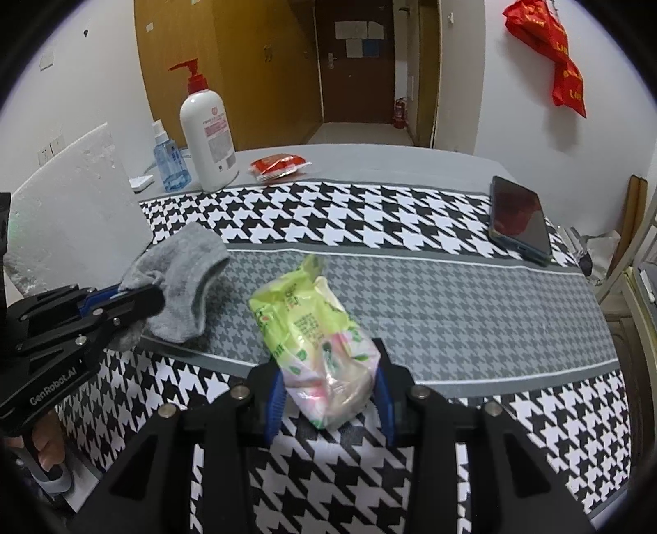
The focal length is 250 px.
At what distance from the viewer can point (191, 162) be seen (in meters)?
0.439

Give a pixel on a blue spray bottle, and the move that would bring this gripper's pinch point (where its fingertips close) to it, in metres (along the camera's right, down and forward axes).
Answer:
(171, 160), offset (-0.261, -0.232, 0.191)

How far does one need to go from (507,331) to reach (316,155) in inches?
13.92

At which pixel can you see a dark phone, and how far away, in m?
(518, 218), 0.217 m

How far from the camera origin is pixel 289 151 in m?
0.390

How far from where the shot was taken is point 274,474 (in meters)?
0.103

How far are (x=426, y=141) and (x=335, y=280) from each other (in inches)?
107.13

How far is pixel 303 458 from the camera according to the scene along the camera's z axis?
10.9cm

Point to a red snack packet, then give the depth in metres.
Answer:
(279, 164), 0.297 metres

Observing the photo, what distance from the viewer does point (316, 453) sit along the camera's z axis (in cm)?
11.1

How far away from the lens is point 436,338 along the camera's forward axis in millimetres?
152

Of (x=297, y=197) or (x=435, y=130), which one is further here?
(x=435, y=130)

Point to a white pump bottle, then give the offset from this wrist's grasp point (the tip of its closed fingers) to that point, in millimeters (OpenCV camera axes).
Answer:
(207, 140), offset (-159, -218, 134)

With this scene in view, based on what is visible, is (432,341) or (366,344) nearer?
(366,344)

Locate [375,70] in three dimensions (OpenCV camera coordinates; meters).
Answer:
(0.638, -2.882, 2.524)

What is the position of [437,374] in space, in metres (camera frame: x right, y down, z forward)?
(0.066, 0.057, 0.135)

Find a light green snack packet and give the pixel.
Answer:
[316, 329]

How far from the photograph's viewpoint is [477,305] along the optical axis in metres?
0.165

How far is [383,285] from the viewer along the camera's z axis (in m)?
0.185

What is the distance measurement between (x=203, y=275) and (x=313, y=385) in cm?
9.5

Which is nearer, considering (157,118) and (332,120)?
(157,118)

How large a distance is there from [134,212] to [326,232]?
221 mm
